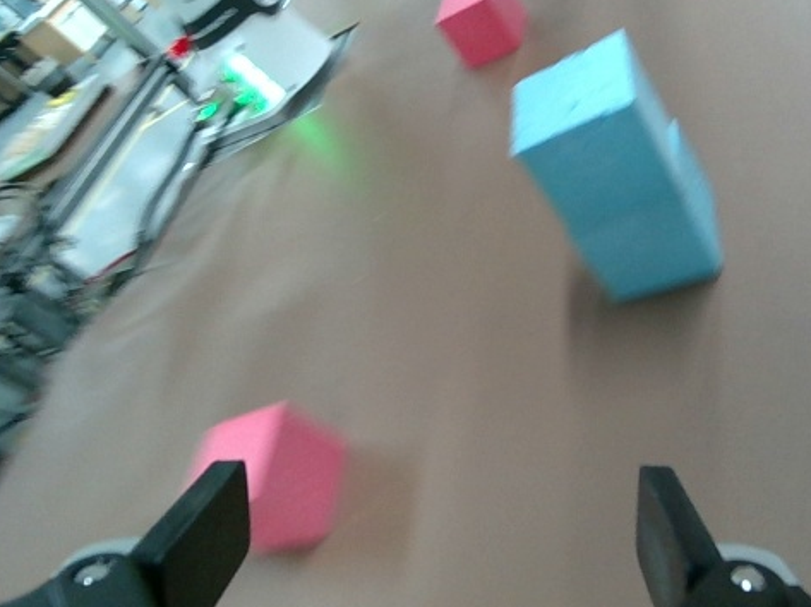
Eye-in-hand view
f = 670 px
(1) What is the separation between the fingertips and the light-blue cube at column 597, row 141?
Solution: About 17.1 centimetres.
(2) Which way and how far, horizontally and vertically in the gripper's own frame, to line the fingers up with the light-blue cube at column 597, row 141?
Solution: Right: 5.8 centimetres, then up: 8.6 centimetres.
